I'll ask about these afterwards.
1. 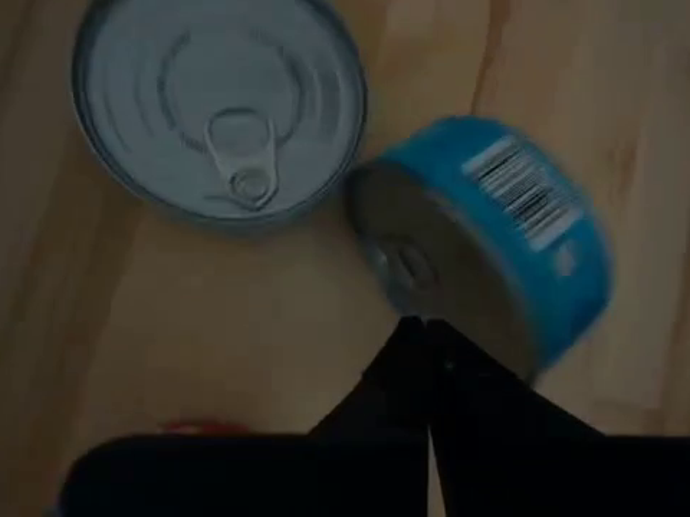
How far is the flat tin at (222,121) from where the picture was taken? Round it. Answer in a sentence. As far as I can tell, the flat tin at (222,121) is 6 in from the camera.
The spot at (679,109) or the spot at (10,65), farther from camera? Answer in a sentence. Comparing how far the spot at (679,109) and the spot at (10,65) are from the camera, the farther is the spot at (679,109).
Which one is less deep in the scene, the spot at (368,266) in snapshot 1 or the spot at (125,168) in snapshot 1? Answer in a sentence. The nearer to the camera, of the spot at (368,266) in snapshot 1 and the spot at (125,168) in snapshot 1, is the spot at (125,168) in snapshot 1.
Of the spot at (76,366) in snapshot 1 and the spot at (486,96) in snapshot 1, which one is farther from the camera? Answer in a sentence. Out of the spot at (486,96) in snapshot 1 and the spot at (76,366) in snapshot 1, the one further from the camera is the spot at (486,96) in snapshot 1.
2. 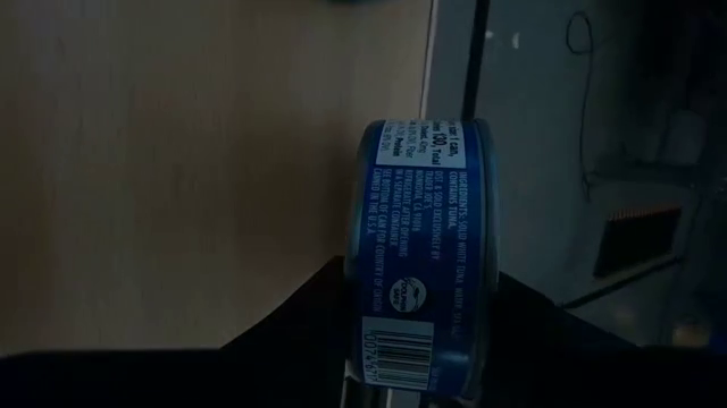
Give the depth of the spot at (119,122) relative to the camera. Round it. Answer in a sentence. In this image, the depth of the spot at (119,122) is roughly 4 in.
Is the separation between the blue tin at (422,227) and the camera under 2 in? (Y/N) N.
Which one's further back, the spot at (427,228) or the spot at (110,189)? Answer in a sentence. Of the spot at (427,228) and the spot at (110,189), the more remote from the camera is the spot at (110,189).
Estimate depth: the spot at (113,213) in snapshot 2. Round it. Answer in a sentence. The spot at (113,213) in snapshot 2 is at a depth of 4 in.
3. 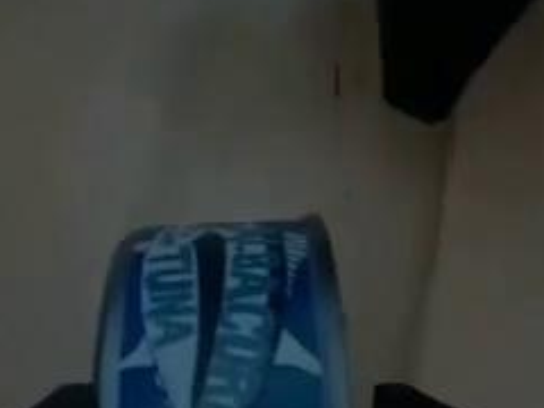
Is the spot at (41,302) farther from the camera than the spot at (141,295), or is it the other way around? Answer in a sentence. Checking the spot at (41,302) against the spot at (141,295), the farther from the camera turns out to be the spot at (41,302).
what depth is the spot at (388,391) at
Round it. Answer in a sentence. The spot at (388,391) appears at a camera distance of 4 in.
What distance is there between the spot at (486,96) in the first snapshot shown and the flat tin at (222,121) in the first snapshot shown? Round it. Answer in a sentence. The Euclidean distance from the spot at (486,96) in the first snapshot shown to the flat tin at (222,121) in the first snapshot shown measures 5 in.
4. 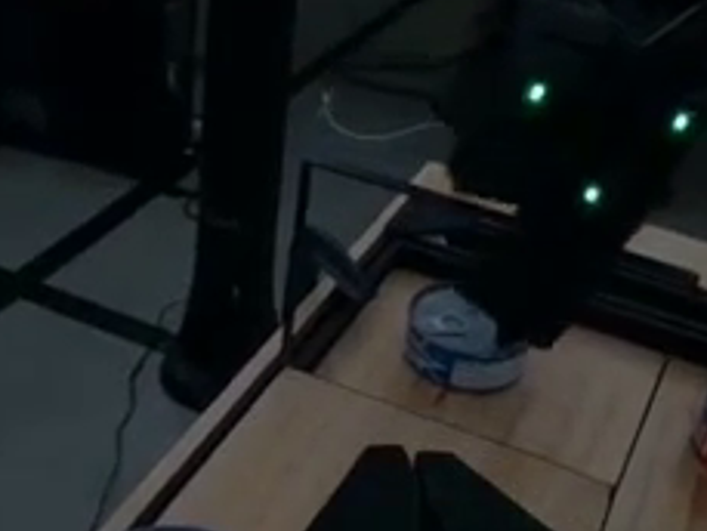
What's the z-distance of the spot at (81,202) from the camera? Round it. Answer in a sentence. Along the camera's viewing axis, the spot at (81,202) is 99 in out.
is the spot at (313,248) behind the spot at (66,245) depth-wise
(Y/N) N.
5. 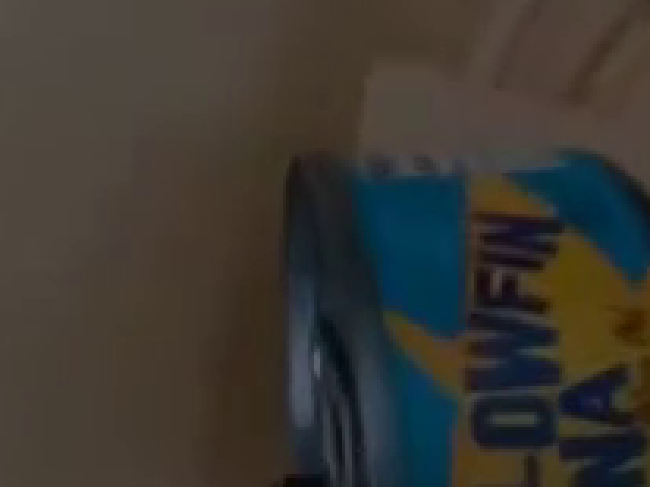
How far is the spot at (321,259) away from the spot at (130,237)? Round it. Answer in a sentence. The vector from the spot at (321,259) to the spot at (130,237) has a length of 3 in.
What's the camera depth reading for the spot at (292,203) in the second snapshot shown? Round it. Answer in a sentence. The spot at (292,203) in the second snapshot shown sits 6 in from the camera.
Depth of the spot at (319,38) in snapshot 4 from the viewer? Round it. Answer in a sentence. From the lens, the spot at (319,38) in snapshot 4 is about 142 in away.
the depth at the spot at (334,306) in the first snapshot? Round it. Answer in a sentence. The z-distance from the camera to the spot at (334,306) in the first snapshot is 7 in.
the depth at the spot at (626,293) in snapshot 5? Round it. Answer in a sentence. From where the picture was taken, the spot at (626,293) in snapshot 5 is about 3 in away.
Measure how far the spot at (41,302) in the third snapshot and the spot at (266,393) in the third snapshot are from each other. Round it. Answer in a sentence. Measured in 3D, the distance from the spot at (41,302) in the third snapshot to the spot at (266,393) in the third snapshot is 4 in.
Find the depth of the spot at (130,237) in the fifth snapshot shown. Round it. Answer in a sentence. The spot at (130,237) in the fifth snapshot shown is at a depth of 6 in.
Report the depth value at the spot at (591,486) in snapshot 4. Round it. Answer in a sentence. The distance from the camera to the spot at (591,486) in snapshot 4 is 23 in.
